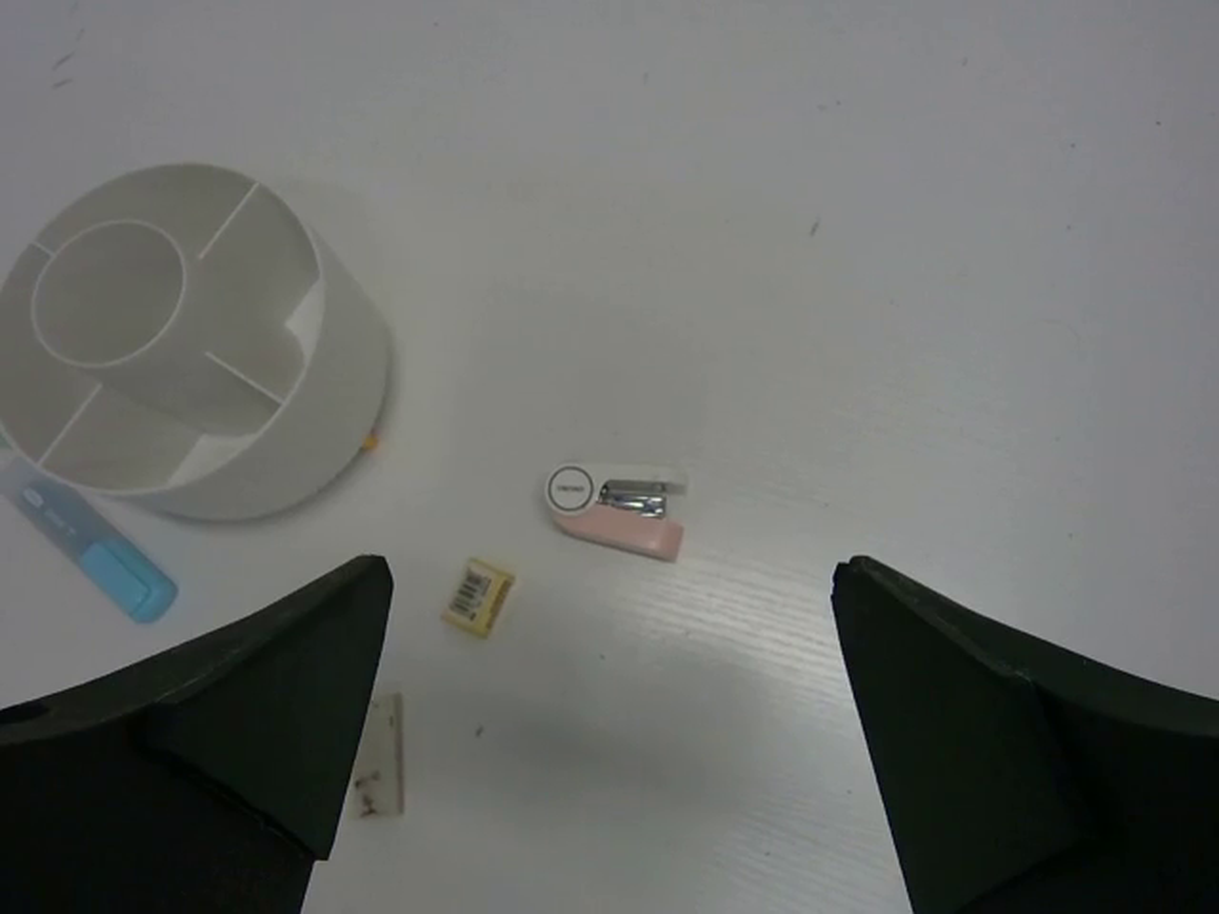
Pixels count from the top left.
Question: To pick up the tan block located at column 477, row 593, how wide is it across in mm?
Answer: It measures about 24mm.

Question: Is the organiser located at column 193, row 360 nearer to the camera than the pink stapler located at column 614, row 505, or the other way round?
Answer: The organiser is nearer the lens.

